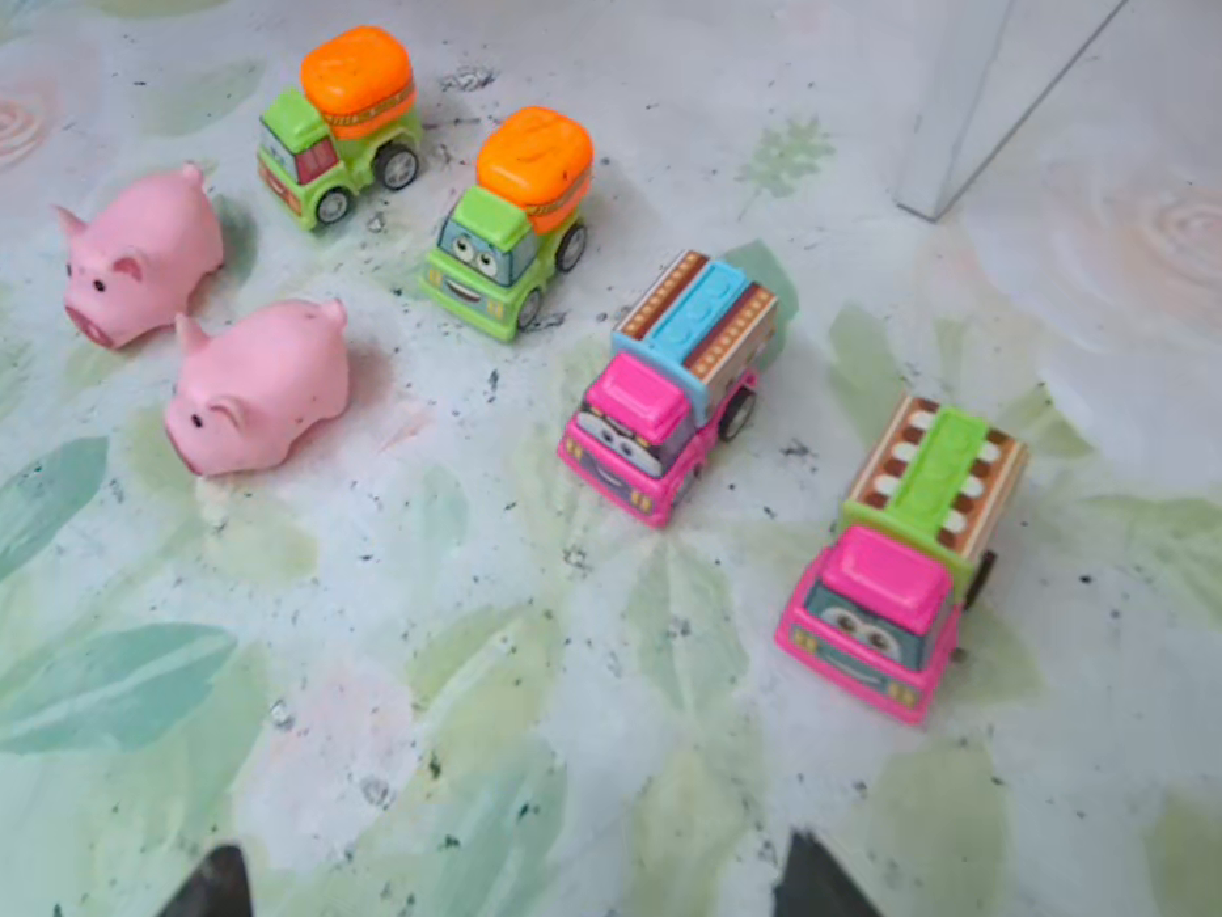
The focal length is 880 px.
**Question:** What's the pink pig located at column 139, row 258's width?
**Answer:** 4.0cm.

